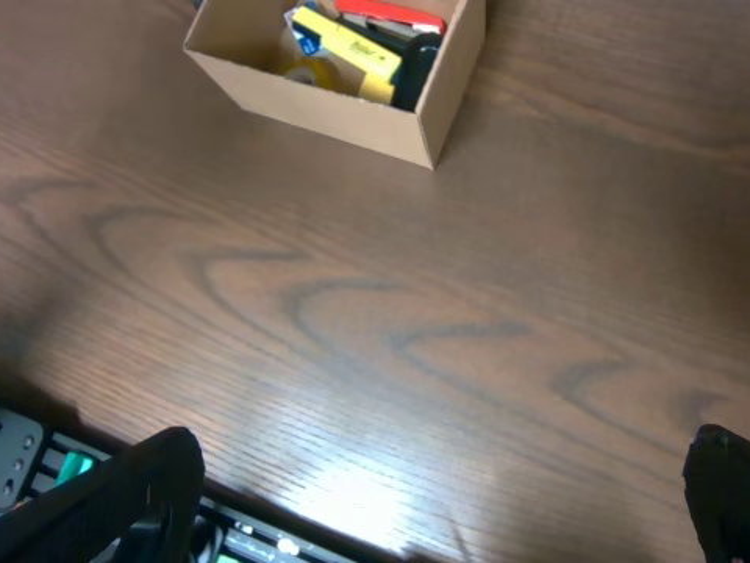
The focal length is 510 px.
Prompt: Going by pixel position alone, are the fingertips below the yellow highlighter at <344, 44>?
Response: Yes

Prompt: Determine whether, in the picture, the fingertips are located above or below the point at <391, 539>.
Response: Above

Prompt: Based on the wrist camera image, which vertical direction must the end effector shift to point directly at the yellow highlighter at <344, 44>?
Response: Up

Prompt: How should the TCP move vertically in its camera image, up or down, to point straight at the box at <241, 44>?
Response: Up

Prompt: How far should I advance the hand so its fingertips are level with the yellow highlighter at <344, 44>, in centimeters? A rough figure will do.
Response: 41 centimeters

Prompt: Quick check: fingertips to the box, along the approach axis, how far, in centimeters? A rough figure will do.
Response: 40 centimeters

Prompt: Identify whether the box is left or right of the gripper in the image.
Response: Left

